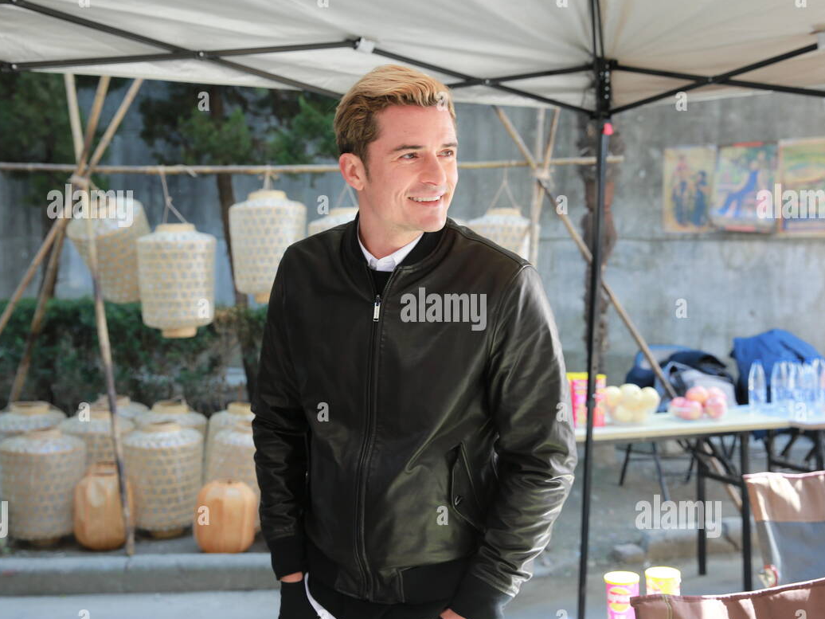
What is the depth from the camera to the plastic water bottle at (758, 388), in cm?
494.1
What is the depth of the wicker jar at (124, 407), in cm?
567.6
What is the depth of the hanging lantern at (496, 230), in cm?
468.4
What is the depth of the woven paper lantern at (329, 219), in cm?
475.4
